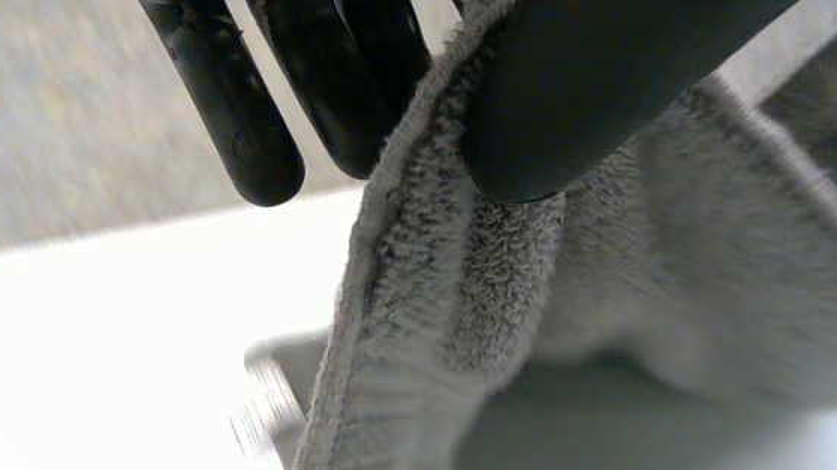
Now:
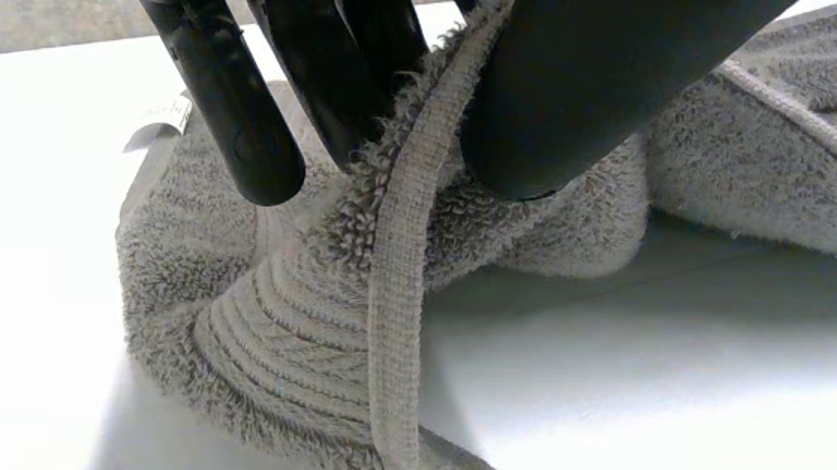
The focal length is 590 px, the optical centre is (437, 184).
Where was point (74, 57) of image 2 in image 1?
[23, 265]
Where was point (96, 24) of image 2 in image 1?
[48, 228]
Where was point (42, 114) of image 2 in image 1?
out of view
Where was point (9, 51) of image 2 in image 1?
out of view
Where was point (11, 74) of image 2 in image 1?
out of view
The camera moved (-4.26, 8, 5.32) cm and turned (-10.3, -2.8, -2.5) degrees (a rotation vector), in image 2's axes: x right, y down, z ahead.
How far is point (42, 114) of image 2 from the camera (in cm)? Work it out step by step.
Match in image 1: out of view, so can't triangulate
Estimated depth ≈ 43.2 cm
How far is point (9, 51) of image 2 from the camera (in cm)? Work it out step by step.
Match in image 1: out of view, so can't triangulate
Estimated depth ≈ 59.6 cm
